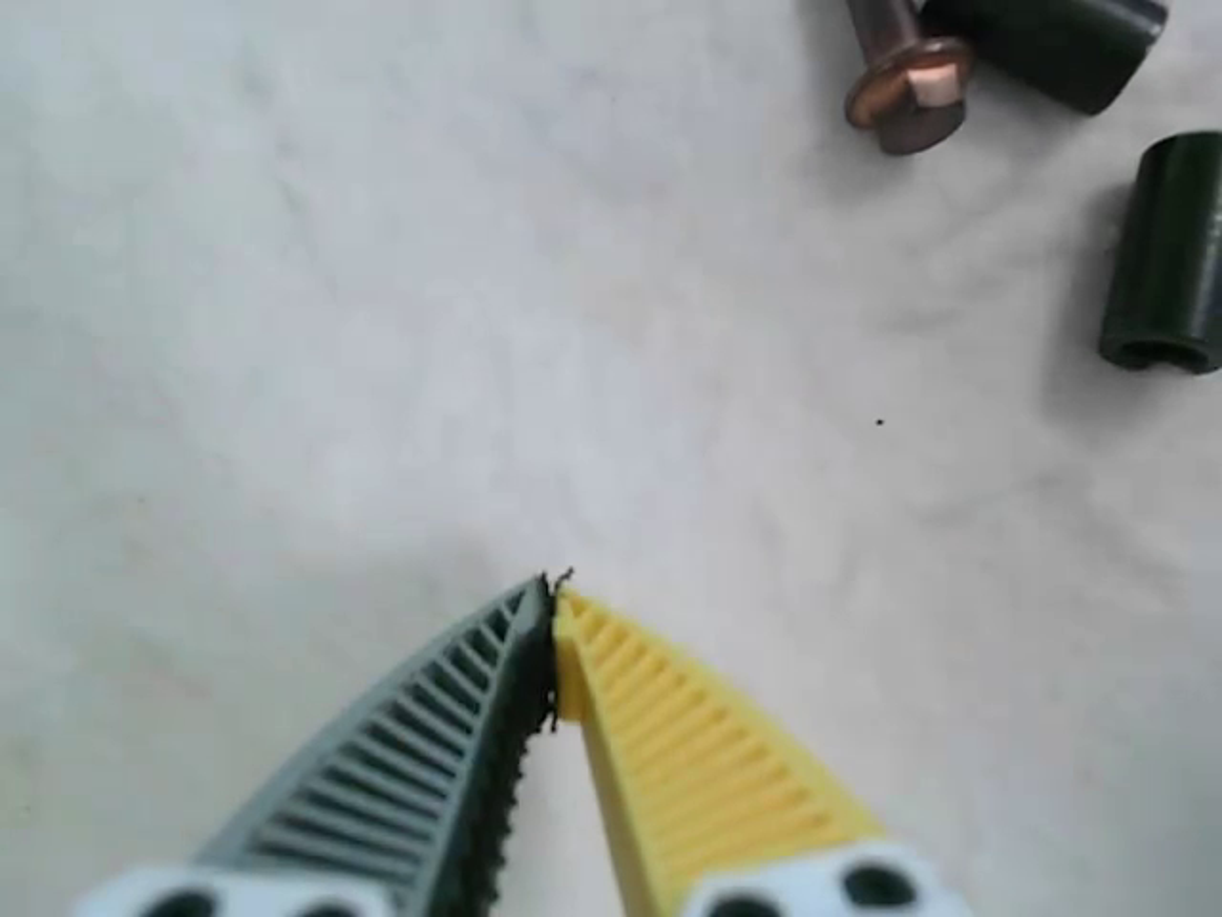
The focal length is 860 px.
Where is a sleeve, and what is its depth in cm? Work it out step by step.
Position in the image: (1165, 249)
Edges: (1159, 142), (1159, 363)
Span in the image = 363 - 142 = 221 px
Real span ≈ 3.5 cm
Distance = focal length × real span / span in the image = 860 × 3.5 / 221 = 13.6 cm
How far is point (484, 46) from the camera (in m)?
0.156
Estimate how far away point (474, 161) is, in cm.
15.2
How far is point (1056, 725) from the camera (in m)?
0.134
